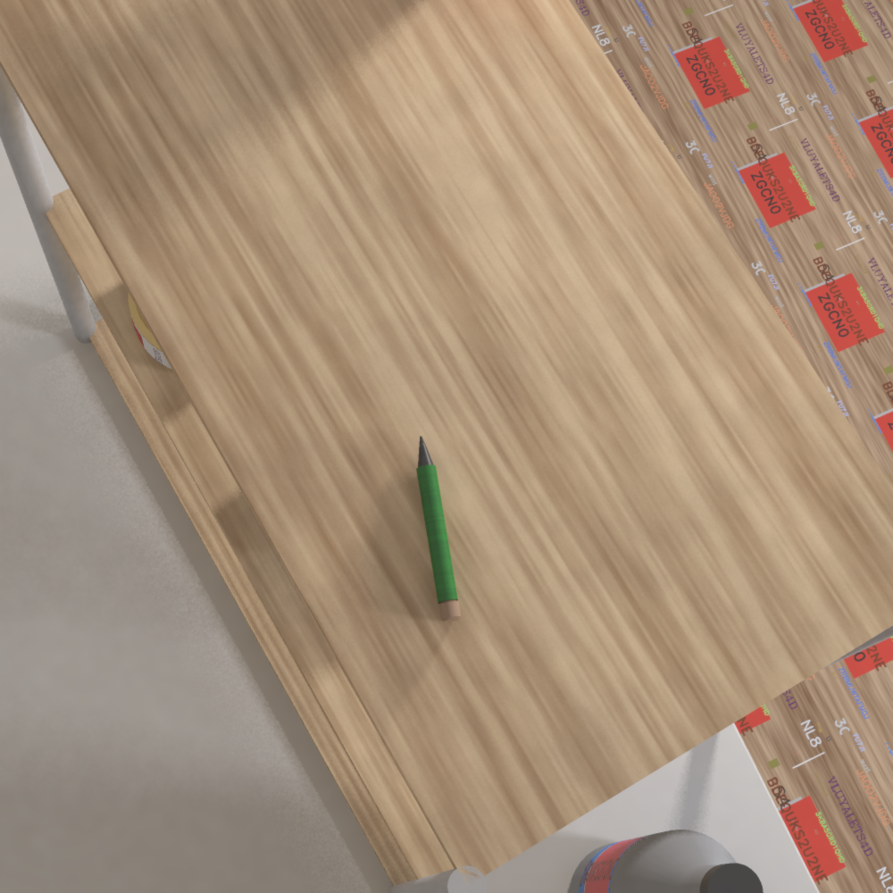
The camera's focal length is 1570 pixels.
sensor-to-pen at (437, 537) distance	70.7 centimeters
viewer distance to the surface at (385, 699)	69.3 centimeters
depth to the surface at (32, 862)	108.7 centimeters
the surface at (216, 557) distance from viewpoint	114.8 centimeters
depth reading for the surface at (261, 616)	113.9 centimeters
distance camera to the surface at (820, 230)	218.9 centimeters
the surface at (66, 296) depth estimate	110.5 centimeters
